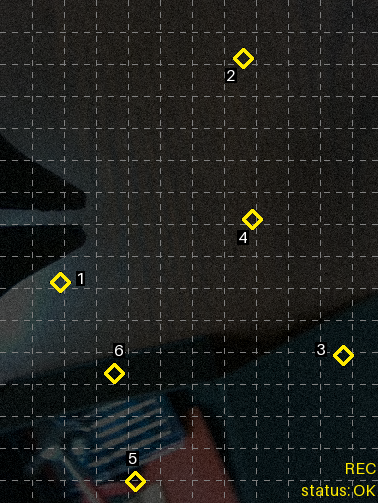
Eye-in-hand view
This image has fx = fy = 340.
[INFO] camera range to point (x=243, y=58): 27.5 cm.
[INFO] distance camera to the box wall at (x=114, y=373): 26.9 cm.
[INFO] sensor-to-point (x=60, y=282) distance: 29.5 cm.
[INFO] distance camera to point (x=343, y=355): 26.8 cm.
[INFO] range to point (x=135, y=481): 30.1 cm.
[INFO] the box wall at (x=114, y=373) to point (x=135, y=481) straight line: 10.5 cm.
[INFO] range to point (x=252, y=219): 29.2 cm.
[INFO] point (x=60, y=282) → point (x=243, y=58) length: 24.7 cm.
